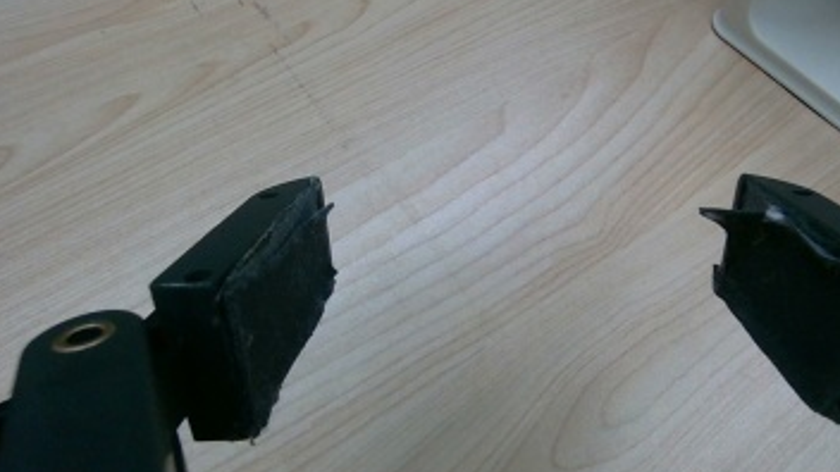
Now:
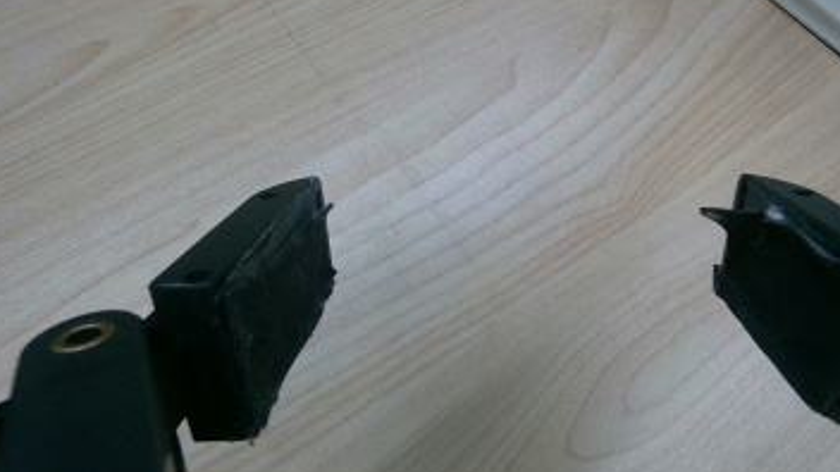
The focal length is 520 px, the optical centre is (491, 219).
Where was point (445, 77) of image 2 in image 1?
[441, 124]
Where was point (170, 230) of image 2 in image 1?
hidden
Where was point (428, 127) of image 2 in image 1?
[426, 169]
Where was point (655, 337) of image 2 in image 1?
[631, 358]
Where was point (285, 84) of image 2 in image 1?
[297, 132]
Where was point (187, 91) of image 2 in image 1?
[209, 139]
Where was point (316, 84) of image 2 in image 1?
[325, 131]
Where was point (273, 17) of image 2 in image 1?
[286, 71]
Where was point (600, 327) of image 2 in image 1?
[581, 349]
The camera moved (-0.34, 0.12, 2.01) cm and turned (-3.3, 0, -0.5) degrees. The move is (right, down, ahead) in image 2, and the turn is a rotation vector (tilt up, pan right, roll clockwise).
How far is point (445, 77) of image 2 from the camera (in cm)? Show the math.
Match in image 1: (441, 124)
Lens distortion: small
With the camera's turn undone = (441, 124) rotated by (3.3, 0, 0.5) degrees = (441, 92)
Shift in y = 92 - 77 = 15 px
Pixels from centre = 92 - 219 = -127 px
Depth = (focal length × move down - pixels from centre × move ahead) / shift = (520 × 0.12 - (-127) × 2.01) / 15 = (62.4 - (-255.27)) / 15 = 317.67 / 15 = 21.2 cm
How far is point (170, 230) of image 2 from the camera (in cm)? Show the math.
Match in image 1: hidden, so can't triangulate
Depth ≈ 17.1 cm
